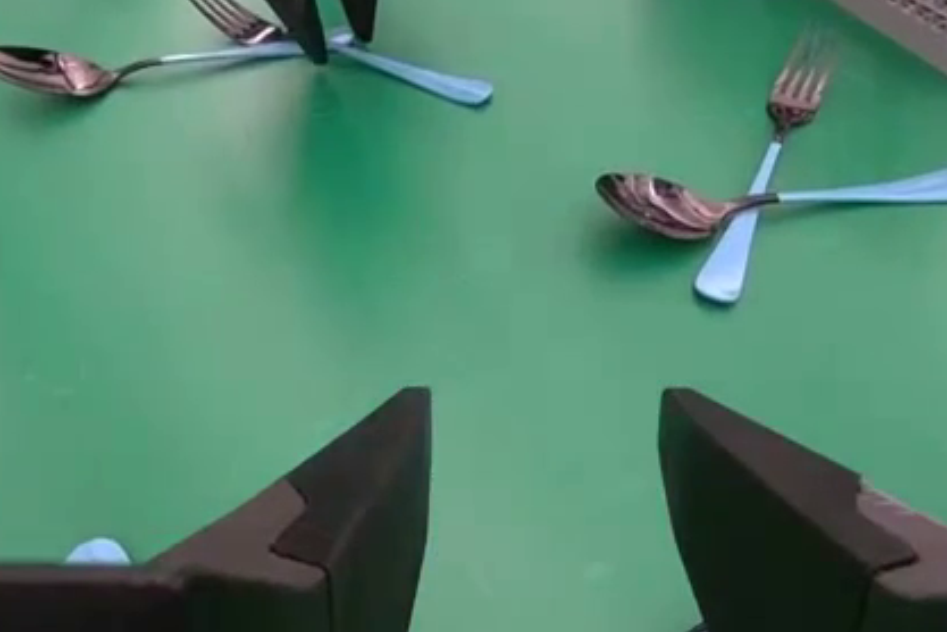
Relative to the gripper, is the spoon seen at (46, 71) on the right or the left in this photo?
=> left
Hey, if I nudge the gripper 40 centimetres forward, are the fingertips going to end up past the spoon seen at (46, 71)? (Y/N)
=> Y
